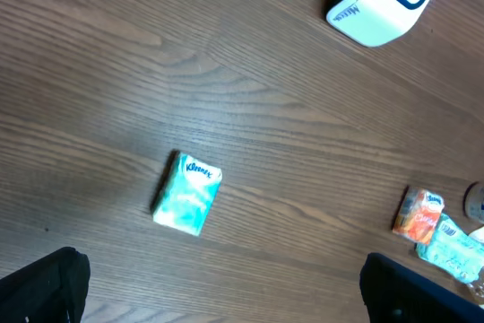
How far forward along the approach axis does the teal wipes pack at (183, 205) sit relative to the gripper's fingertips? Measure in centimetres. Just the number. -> 17.5
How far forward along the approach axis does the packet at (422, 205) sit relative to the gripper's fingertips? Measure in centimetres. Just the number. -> 27.5
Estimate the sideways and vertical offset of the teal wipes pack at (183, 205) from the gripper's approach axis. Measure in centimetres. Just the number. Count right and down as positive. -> [-3.8, 9.8]
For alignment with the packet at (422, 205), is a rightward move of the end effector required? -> Yes
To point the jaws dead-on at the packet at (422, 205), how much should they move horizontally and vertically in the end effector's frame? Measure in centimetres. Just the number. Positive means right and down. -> [28.9, 16.6]
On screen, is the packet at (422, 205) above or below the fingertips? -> Above
